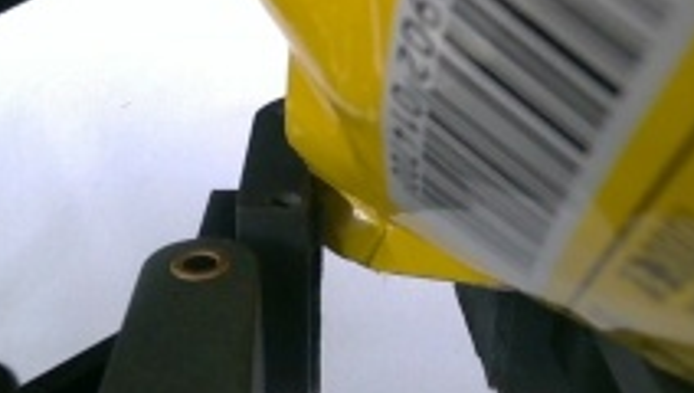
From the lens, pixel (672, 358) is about 6 centimetres away.
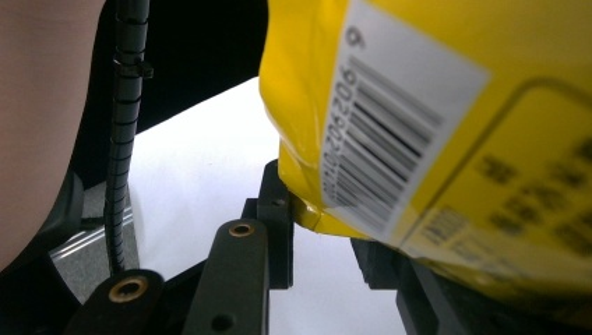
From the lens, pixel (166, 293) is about 6 centimetres away.
